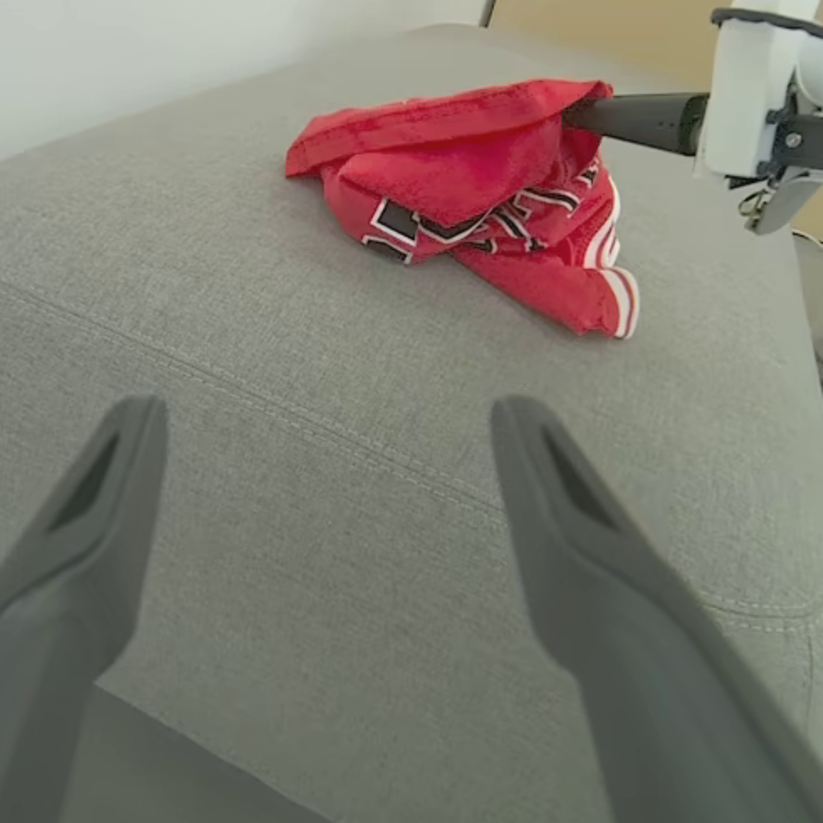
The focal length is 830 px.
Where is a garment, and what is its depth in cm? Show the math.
Position in the image: (461, 173)
Opposite edges: (358, 240), (619, 203)
Apparent span = sqrt((619 - 358)**2 + (240 - 203)**2) = 264 px
True span ~ 14.3 cm
Depth = focal length * true span / apparent span = 830 * 14.3 / 264 = 45.0 cm
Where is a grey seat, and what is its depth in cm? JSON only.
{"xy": [125, 266], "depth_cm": 42.2}
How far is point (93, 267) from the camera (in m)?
0.420
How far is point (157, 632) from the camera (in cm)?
41.4
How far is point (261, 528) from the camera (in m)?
0.379
